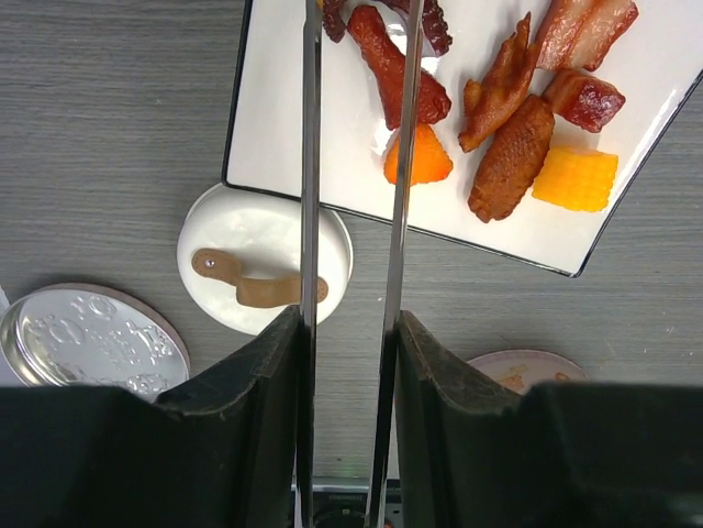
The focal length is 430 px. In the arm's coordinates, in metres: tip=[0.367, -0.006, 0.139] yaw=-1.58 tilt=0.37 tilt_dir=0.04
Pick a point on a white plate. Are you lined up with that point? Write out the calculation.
White plate: at (653, 65)
Going straight down, the gripper lands at: (351, 203)
Offset right in the image ≈ 0.142 m
Offset up in the image ≈ 0.073 m
Image right, in the arm's axes = (cos(yaw), sin(yaw)) = (cos(-1.58), sin(-1.58)) = (-0.009, -1.000)
Image up, in the arm's axes = (-sin(yaw), cos(yaw)) = (1.000, -0.009)
Move = offset right × image right + offset up × image up = 0.142 × (-0.009, -1.000) + 0.073 × (1.000, -0.009) = (0.072, -0.143) m
Goal = tip + move = (0.367, -0.006) + (0.072, -0.143) = (0.439, -0.149) m
Distance to move = √(0.072² + (-0.143)²) = 0.160 m
Lined up (within 0.02 m)? 0.160 ≥ 0.02, so no
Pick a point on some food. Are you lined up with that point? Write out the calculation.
Food: at (491, 99)
Going straight down, the gripper lands at: (351, 203)
Offset right in the image ≈ 0.066 m
Offset up in the image ≈ 0.058 m
Image right, in the arm's axes = (cos(yaw), sin(yaw)) = (cos(-1.58), sin(-1.58)) = (-0.009, -1.000)
Image up, in the arm's axes = (-sin(yaw), cos(yaw)) = (1.000, -0.009)
Move = offset right × image right + offset up × image up = 0.066 × (-0.009, -1.000) + 0.058 × (1.000, -0.009) = (0.057, -0.067) m
Goal = tip + move = (0.367, -0.006) + (0.057, -0.067) = (0.424, -0.073) m
Distance to move = √(0.057² + (-0.067)²) = 0.088 m
Lined up (within 0.02 m)? 0.088 ≥ 0.02, so no
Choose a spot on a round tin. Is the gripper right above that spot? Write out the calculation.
Round tin: at (67, 334)
Going straight down, the gripper lands at: (351, 203)
Offset right in the image ≈ -0.211 m
Offset up in the image ≈ -0.117 m
Image right, in the arm's axes = (cos(yaw), sin(yaw)) = (cos(-1.58), sin(-1.58)) = (-0.009, -1.000)
Image up, in the arm's axes = (-sin(yaw), cos(yaw)) = (1.000, -0.009)
Move = offset right × image right + offset up × image up = -0.211 × (-0.009, -1.000) + (-0.117) × (1.000, -0.009) = (-0.115, 0.212) m
Goal = tip + move = (0.367, -0.006) + (-0.115, 0.212) = (0.252, 0.206) m
Distance to move = √((-0.115)² + 0.212²) = 0.241 m
Lined up (within 0.02 m)? 0.241 ≥ 0.02, so no
